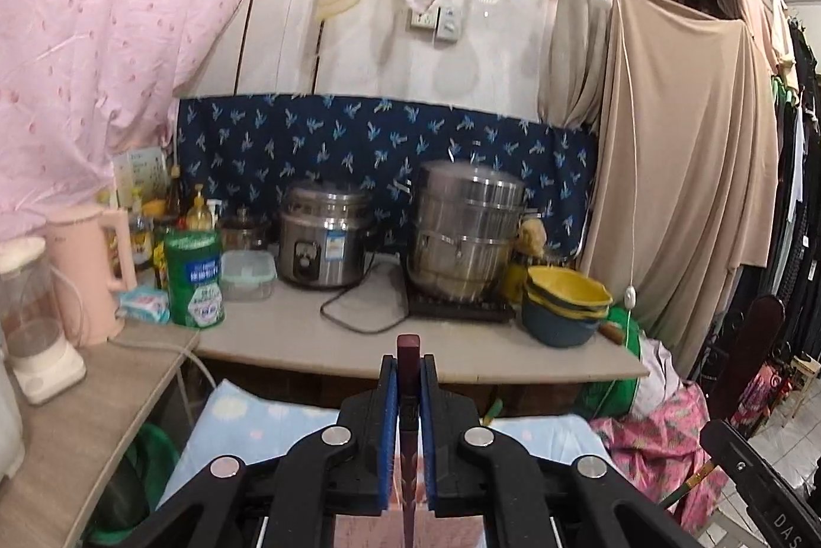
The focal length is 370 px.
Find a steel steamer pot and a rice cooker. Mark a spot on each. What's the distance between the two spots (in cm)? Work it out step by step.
Steel steamer pot: pixel (470, 228), depth ≈ 81.8 cm
Rice cooker: pixel (323, 240), depth ≈ 88.1 cm
Gap in the image plane ≈ 34.9 cm
Depth gap = 88.1 - 81.8 = 6.3 cm
Total distance = √(gap in the image plane² + depth gap²) = √(34.9² + 6.3²) = 35.5 cm
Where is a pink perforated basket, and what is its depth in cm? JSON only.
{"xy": [448, 532], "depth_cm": 31.7}
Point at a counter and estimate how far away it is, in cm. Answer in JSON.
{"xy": [347, 341], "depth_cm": 74.4}
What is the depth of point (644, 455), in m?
0.773
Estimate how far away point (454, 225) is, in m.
0.823
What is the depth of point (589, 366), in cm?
77.7
